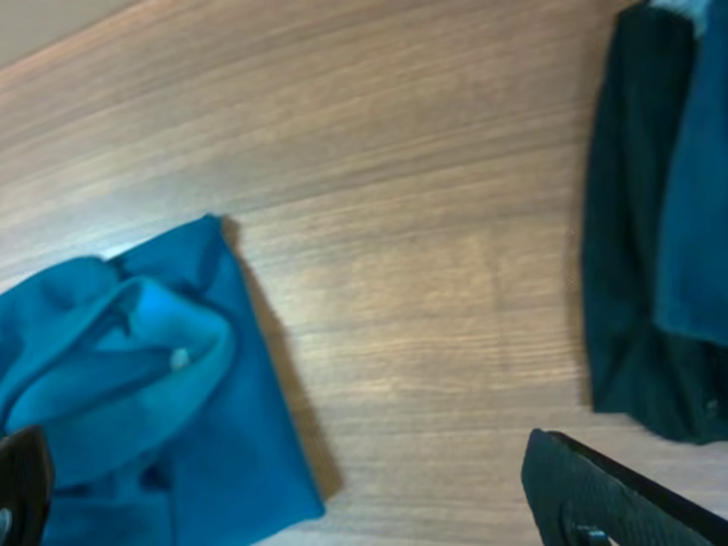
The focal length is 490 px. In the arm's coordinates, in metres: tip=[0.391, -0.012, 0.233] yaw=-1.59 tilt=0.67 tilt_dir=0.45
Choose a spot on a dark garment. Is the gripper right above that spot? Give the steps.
Dark garment: pixel (658, 372)
Going straight down, the gripper lands at: (424, 381)
Gap right in the image ≈ 0.125 m
Gap up in the image ≈ 0.008 m
Image right, in the arm's axes = (cos(yaw), sin(yaw)) = (cos(-1.59), sin(-1.59)) = (-0.019, -1.000)
Image up, in the arm's axes = (-sin(yaw), cos(yaw)) = (1.000, -0.019)
Move = gap right × image right + gap up × image up = 0.125 × (-0.019, -1.000) + 0.008 × (1.000, -0.019) = (0.006, -0.125) m
New position = tip + move = (0.391, -0.012) + (0.006, -0.125) = (0.397, -0.137) m
Length of the move = √(0.006² + (-0.125)²) = 0.125 m
Lined up (within 0.02 m)? 0.125 ≥ 0.02, so no
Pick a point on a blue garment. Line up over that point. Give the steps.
Blue garment: pixel (112, 355)
Going straight down, the gripper lands at: (424, 381)
Gap right in the image ≈ -0.221 m
Gap up in the image ≈ 0.014 m
Image right, in the arm's axes = (cos(yaw), sin(yaw)) = (cos(-1.59), sin(-1.59)) = (-0.019, -1.000)
Image up, in the arm's axes = (-sin(yaw), cos(yaw)) = (1.000, -0.019)
Move = gap right × image right + gap up × image up = -0.221 × (-0.019, -1.000) + 0.014 × (1.000, -0.019) = (0.018, 0.221) m
New position = tip + move = (0.391, -0.012) + (0.018, 0.221) = (0.409, 0.209) m
Length of the move = √(0.018² + 0.221²) = 0.222 m
Lined up before moving (within 0.02 m)? 0.222 ≥ 0.02, so no
